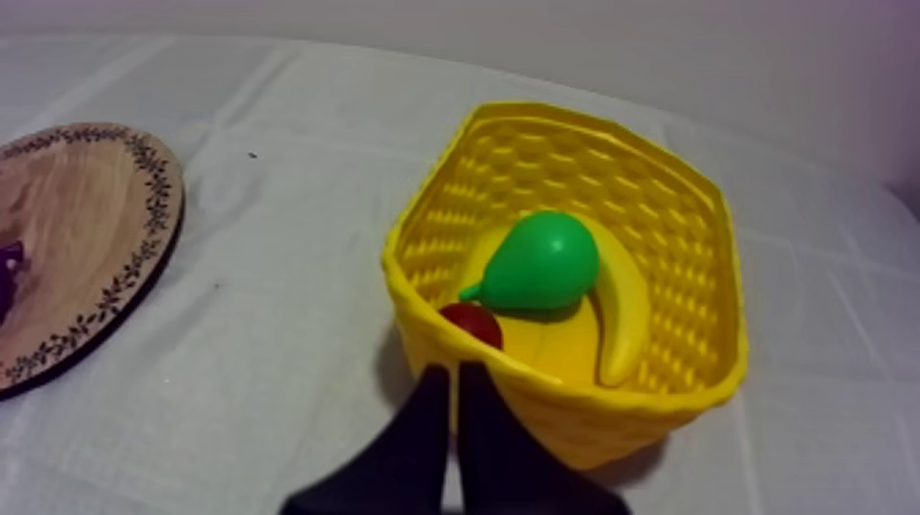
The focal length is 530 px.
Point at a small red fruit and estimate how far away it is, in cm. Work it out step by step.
Position in the image: (477, 314)
Opposite edges: (451, 304), (501, 336)
Span in the image = √((501 - 451)² + (336 - 304)²) = 59 px
Actual span ≈ 3.4 cm
Depth = focal length · actual span / span in the image = 530 · 3.4 / 59 = 30.5 cm
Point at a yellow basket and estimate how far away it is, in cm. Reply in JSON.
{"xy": [538, 158], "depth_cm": 37.4}
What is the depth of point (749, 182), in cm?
55.3
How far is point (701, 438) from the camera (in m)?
0.308
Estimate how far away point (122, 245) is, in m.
0.321
